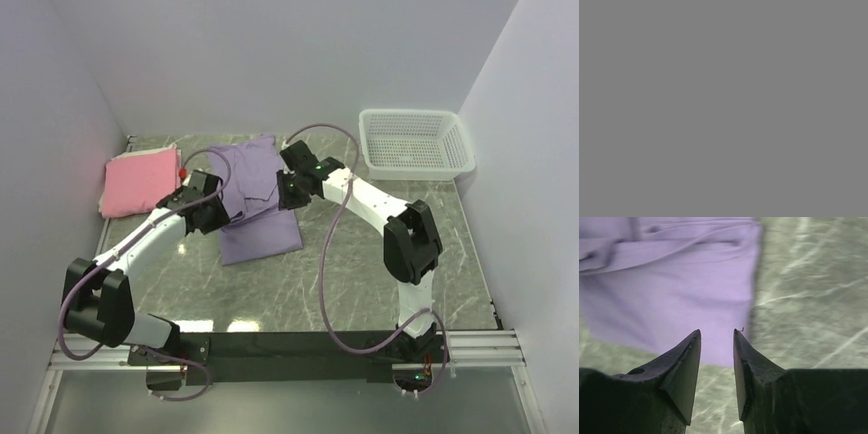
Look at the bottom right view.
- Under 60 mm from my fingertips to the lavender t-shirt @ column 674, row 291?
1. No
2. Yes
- 1
